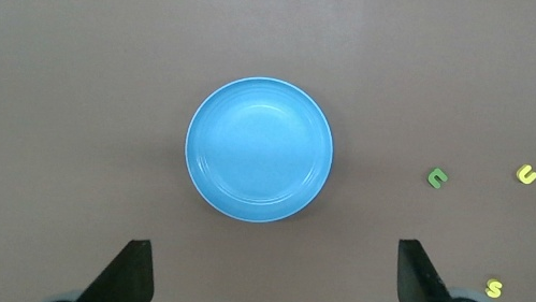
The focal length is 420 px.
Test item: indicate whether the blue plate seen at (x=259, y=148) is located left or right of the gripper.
Left
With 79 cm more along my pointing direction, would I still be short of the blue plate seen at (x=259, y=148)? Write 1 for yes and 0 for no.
0
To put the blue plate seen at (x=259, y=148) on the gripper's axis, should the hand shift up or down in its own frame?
Down
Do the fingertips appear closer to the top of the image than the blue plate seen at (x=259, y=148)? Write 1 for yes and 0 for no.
0
